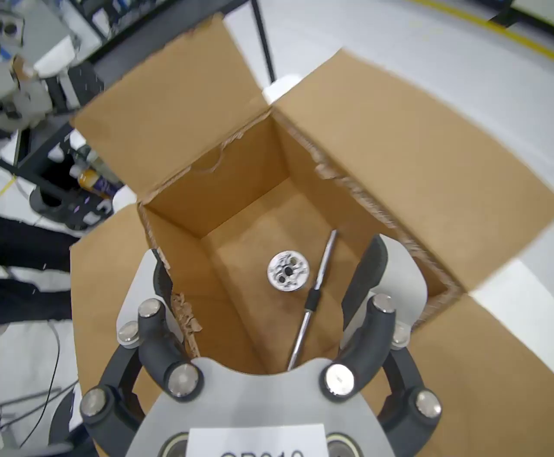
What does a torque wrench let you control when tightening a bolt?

How much turning force is applied

Could you estimate how far point x=91, y=140 is from the camera?

25.8 cm

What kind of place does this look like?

It looks like a workshop or lab with a pale floor marked with yellow lines.

How far is the thin rod @ x=323, y=263 from me, looking through this camera?

32.8 cm

Depth to point x=459, y=114, please.

20.0 cm

closer to camera: point x=449, y=39 or the metal disc @ x=287, y=272?

the metal disc @ x=287, y=272

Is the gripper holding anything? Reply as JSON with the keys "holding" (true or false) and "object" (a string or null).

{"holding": false, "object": null}

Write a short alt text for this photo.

A robot gripper reaches toward an open cardboard box with a round metal part and a thin rod inside.

